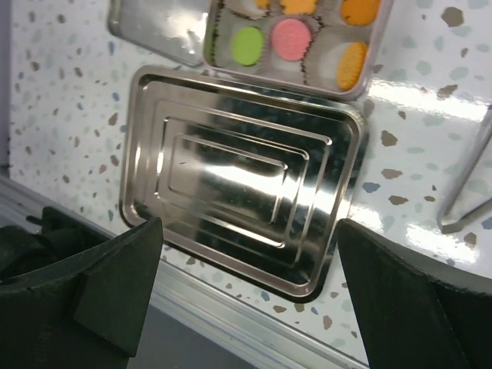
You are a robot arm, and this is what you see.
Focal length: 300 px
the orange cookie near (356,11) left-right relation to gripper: right
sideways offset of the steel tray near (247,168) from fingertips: left by 0.6 centimetres
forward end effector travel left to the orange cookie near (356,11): 25.4 centimetres
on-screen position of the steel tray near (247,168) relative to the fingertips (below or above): above
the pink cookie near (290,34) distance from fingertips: 25.9 centimetres
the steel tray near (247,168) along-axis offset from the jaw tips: 19.8 centimetres
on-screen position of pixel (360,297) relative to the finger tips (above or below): below
